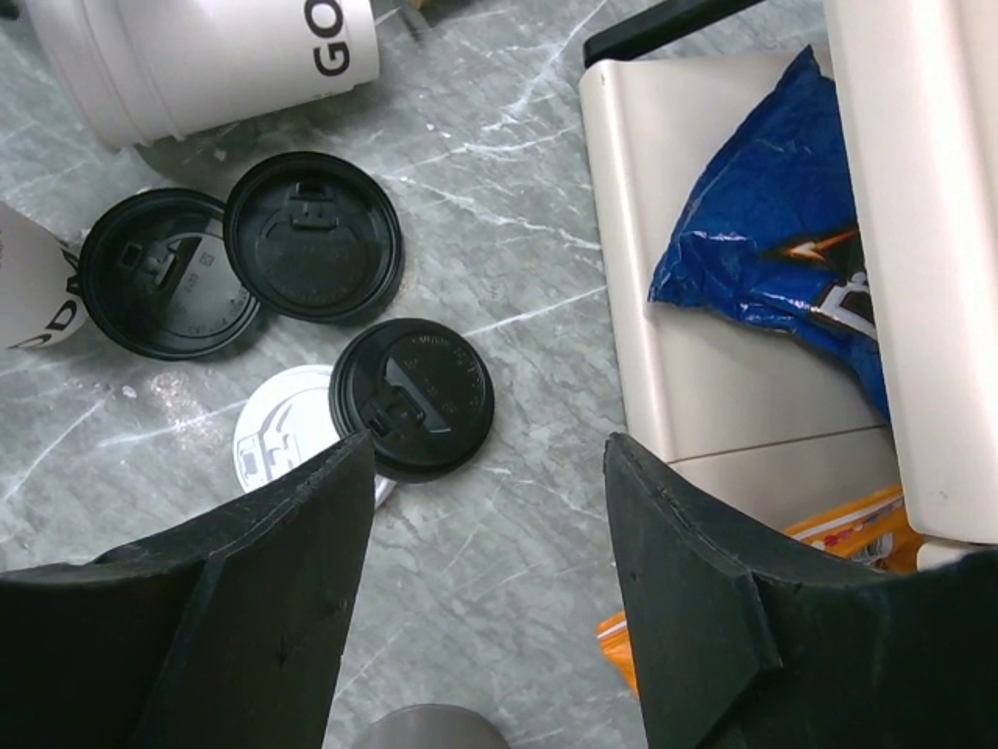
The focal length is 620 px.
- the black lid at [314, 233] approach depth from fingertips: 19 centimetres
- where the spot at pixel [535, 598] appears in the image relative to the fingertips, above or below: below
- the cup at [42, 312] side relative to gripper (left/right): left
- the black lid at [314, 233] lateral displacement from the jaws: left 10 centimetres
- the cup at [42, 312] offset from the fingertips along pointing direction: 12 centimetres
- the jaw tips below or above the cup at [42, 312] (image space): below
